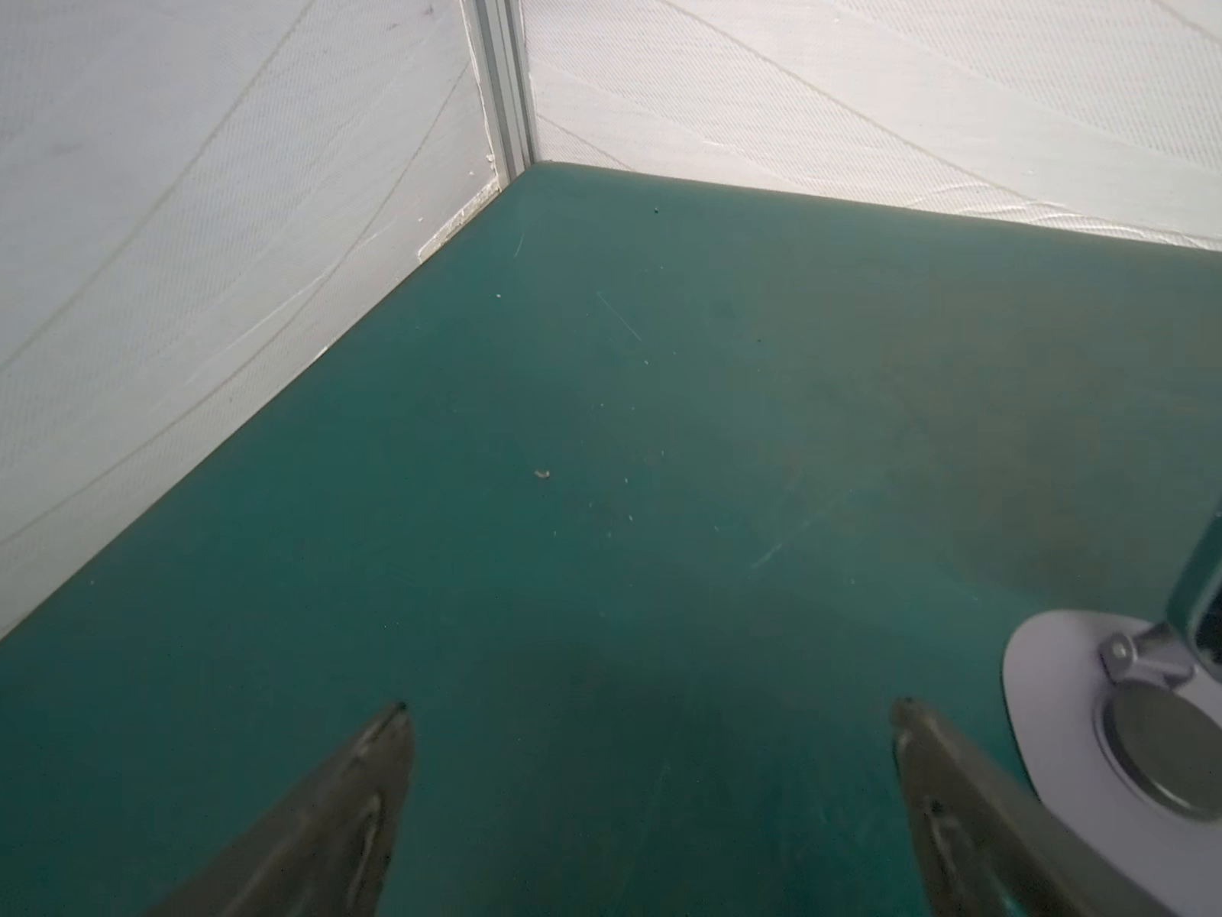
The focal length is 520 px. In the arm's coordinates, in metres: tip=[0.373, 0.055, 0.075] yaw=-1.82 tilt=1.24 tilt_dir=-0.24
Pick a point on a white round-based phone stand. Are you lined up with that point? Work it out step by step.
White round-based phone stand: pixel (1165, 763)
Where the gripper would land, going straight down: (649, 821)
Error right in the image ~ 0.148 m
Error up in the image ~ 0.011 m
Image right, in the arm's axes = (cos(yaw), sin(yaw)) = (cos(-1.82), sin(-1.82)) = (-0.247, -0.969)
Image up, in the arm's axes = (-sin(yaw), cos(yaw)) = (0.969, -0.247)
Move = error right * image right + error up * image up = 0.148 * (-0.247, -0.969) + 0.011 * (0.969, -0.247) = (-0.026, -0.146) m
Goal = tip + move = (0.373, 0.055) + (-0.026, -0.146) = (0.347, -0.091) m
Length of the move = sqrt((-0.026)**2 + (-0.146)**2) = 0.148 m
Lined up (within 0.02 m)? 0.148 >= 0.02, so no
